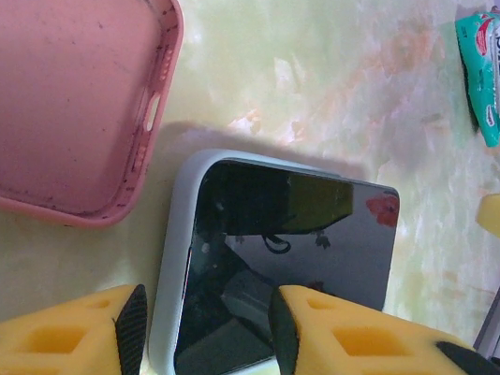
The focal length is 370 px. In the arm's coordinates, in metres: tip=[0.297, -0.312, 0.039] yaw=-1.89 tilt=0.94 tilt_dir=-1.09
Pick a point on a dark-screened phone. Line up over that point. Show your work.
Dark-screened phone: pixel (298, 231)
Where the gripper would land: (172, 271)
Error right in the picture ≈ 0.055 m
Error up in the picture ≈ 0.010 m
Picture right, in the arm's axes = (cos(yaw), sin(yaw)) = (cos(-1.89), sin(-1.89)) = (-0.314, -0.949)
Picture up, in the arm's axes = (-sin(yaw), cos(yaw)) = (0.949, -0.314)
Move = error right × picture right + error up × picture up = 0.055 × (-0.314, -0.949) + 0.010 × (0.949, -0.314) = (-0.008, -0.055) m
Goal = tip + move = (0.297, -0.312) + (-0.008, -0.055) = (0.289, -0.367) m
Length of the move = √((-0.008)² + (-0.055)²) = 0.056 m
Lined up to begin with (within 0.02 m)? 0.056 ≥ 0.02, so no
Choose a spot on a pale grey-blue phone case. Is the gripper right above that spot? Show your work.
Pale grey-blue phone case: pixel (171, 251)
Where the gripper would land: (172, 271)
Error right in the picture ≈ 0.001 m
Error up in the picture ≈ 0.006 m
Picture right, in the arm's axes = (cos(yaw), sin(yaw)) = (cos(-1.89), sin(-1.89)) = (-0.314, -0.949)
Picture up, in the arm's axes = (-sin(yaw), cos(yaw)) = (0.949, -0.314)
Move = error right × picture right + error up × picture up = 0.001 × (-0.314, -0.949) + 0.006 × (0.949, -0.314) = (0.005, -0.003) m
Goal = tip + move = (0.297, -0.312) + (0.005, -0.003) = (0.302, -0.315) m
Length of the move = √(0.005² + (-0.003)²) = 0.006 m
Lined up (within 0.02 m)? 0.006 < 0.02, so yes
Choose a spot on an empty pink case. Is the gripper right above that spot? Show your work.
Empty pink case: pixel (27, 72)
Where the gripper would land: (172, 271)
Error right in the picture ≈ -0.041 m
Error up in the picture ≈ 0.052 m
Picture right, in the arm's axes = (cos(yaw), sin(yaw)) = (cos(-1.89), sin(-1.89)) = (-0.314, -0.949)
Picture up, in the arm's axes = (-sin(yaw), cos(yaw)) = (0.949, -0.314)
Move = error right × picture right + error up × picture up = -0.041 × (-0.314, -0.949) + 0.052 × (0.949, -0.314) = (0.062, 0.023) m
Goal = tip + move = (0.297, -0.312) + (0.062, 0.023) = (0.359, -0.289) m
Length of the move = √(0.062² + 0.023²) = 0.066 m
Lined up (within 0.02 m)? 0.066 ≥ 0.02, so no
